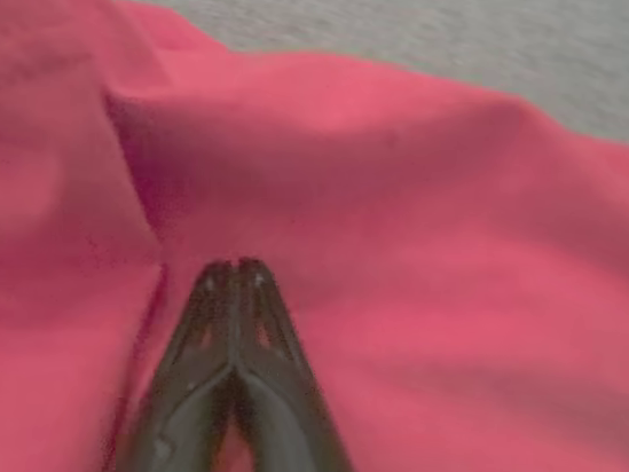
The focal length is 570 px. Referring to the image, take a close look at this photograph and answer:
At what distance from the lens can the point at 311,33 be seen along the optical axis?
5.94 inches

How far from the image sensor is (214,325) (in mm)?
83

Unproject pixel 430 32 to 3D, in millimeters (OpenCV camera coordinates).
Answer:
(29, -52, 149)

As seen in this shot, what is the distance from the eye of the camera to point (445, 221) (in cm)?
10.1

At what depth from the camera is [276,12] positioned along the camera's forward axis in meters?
0.156

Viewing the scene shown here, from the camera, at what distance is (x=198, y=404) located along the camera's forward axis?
70 millimetres

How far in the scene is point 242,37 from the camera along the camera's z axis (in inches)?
5.99

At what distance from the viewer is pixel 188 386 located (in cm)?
7.3

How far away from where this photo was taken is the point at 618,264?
99 millimetres

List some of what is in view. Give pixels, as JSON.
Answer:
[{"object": "red cloth", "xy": [409, 174]}]
